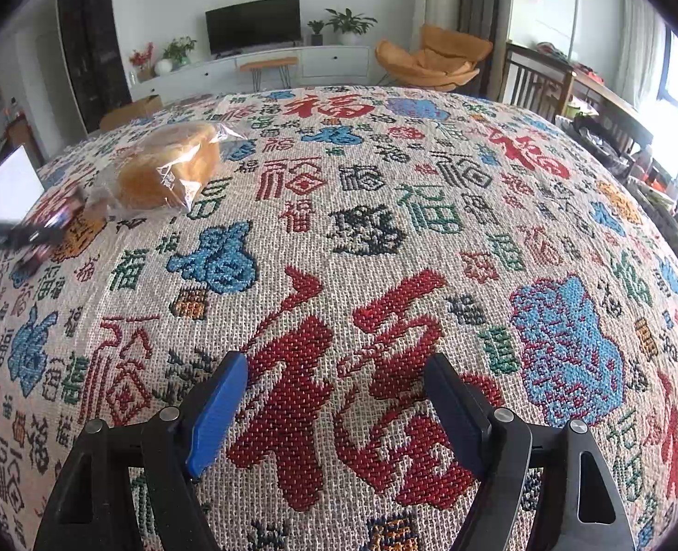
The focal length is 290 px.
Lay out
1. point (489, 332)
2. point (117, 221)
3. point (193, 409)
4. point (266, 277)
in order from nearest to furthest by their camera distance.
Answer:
1. point (193, 409)
2. point (489, 332)
3. point (266, 277)
4. point (117, 221)

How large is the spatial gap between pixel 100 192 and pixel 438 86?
6.007 feet

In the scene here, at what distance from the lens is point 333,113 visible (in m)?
0.321

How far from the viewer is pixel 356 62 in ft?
6.777

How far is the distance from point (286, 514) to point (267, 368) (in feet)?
0.215

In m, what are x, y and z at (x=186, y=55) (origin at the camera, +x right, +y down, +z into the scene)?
(-1.476, -2.182, 1.884)

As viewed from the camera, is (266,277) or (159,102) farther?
(159,102)

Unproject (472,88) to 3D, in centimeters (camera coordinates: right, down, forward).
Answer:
(111.2, -154.6, 180.1)

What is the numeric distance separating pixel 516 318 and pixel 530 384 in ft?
0.128

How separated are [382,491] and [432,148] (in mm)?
284

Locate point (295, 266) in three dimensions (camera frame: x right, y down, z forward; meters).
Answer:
(-0.024, -0.005, 0.159)

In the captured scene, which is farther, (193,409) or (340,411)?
(340,411)

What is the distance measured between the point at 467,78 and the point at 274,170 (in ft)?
5.977

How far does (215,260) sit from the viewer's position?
162 mm

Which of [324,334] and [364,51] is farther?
[364,51]

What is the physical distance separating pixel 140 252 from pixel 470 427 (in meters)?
0.213

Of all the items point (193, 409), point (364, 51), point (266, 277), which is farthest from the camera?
point (364, 51)

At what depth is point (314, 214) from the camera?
187mm

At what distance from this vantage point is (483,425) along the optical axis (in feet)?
0.208

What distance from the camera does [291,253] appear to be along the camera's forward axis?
0.542 ft

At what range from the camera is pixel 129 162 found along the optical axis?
0.534 feet

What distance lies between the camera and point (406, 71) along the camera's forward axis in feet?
4.533

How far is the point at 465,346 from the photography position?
0.418 ft
